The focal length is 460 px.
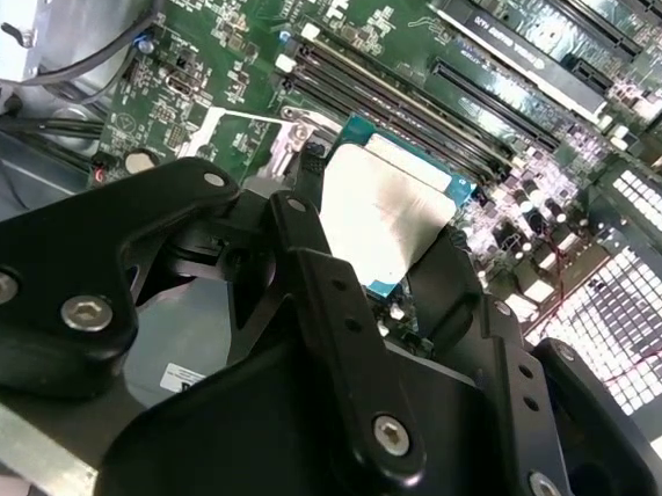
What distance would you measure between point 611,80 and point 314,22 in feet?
0.550

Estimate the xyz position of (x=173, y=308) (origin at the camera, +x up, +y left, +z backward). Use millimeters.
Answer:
(-37, 96, -282)

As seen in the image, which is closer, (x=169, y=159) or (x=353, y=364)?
(x=353, y=364)

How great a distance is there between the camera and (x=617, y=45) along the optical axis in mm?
241

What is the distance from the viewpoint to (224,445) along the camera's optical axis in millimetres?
59

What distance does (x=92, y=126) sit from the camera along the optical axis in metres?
0.300

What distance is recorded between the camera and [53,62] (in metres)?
0.282

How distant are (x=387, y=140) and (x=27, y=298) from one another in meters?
0.100

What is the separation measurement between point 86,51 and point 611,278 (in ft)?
1.129

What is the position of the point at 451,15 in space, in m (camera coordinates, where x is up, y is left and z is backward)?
(0.094, -0.049, -0.182)

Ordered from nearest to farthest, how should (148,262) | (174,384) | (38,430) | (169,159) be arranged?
(38,430) → (148,262) → (174,384) → (169,159)

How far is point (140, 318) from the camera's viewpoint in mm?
264

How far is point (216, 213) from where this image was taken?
0.101 metres

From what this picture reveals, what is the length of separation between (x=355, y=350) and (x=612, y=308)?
0.807ft

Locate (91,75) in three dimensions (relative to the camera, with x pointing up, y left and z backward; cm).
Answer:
(10.7, 14.9, -28.5)

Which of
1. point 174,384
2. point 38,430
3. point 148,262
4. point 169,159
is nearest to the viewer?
point 38,430

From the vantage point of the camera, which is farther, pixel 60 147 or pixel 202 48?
pixel 60 147

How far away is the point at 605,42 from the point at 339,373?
0.865ft

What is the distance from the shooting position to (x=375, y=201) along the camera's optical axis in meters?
0.142

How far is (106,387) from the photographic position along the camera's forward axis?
0.064 meters

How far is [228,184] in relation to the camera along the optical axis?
0.106 meters

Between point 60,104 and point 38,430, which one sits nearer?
point 38,430

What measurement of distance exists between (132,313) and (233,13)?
229mm
